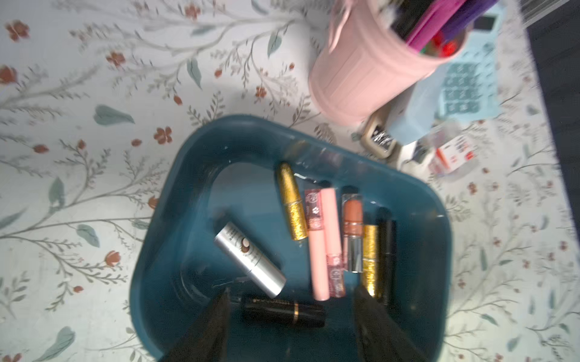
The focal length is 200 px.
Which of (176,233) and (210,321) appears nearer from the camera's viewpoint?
(210,321)

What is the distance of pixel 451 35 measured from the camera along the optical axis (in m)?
0.15

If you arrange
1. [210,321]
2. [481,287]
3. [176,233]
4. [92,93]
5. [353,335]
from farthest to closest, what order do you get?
[481,287], [353,335], [92,93], [176,233], [210,321]

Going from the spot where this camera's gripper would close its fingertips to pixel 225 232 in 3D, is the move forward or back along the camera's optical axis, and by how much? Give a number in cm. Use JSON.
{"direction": "forward", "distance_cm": 8.4}

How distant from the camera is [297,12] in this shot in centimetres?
25.4

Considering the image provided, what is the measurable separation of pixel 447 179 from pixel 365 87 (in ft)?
0.66

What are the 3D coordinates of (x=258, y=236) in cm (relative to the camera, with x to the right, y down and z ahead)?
(-3.2, 5.3, 20.6)

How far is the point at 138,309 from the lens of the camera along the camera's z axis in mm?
122

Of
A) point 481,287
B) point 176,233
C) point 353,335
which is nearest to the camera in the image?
point 176,233

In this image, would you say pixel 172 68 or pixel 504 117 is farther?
pixel 504 117

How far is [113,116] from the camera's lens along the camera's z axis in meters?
0.19

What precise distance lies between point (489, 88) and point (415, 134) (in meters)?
0.22

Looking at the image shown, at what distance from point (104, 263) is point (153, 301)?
7.8 cm

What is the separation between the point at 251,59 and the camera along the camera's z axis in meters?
0.23

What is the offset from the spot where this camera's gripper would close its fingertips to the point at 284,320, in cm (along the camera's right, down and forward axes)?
(-0.5, 7.0, 9.2)

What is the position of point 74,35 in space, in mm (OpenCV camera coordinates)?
(-198, -125, 187)

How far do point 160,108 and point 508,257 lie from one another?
48.8cm

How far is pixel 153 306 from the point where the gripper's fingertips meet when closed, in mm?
103

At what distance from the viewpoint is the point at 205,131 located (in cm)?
14.3

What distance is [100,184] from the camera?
17.9cm

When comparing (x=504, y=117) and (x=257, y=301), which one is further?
(x=504, y=117)

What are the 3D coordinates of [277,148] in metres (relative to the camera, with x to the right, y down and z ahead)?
(-0.011, -0.027, 0.181)

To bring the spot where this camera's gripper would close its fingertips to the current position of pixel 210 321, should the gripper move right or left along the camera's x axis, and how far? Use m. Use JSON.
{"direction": "left", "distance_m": 0.029}

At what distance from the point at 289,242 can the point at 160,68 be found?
21.0 cm

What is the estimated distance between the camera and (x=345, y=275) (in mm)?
226

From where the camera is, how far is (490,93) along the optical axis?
0.30 metres

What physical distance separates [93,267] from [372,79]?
27.8cm
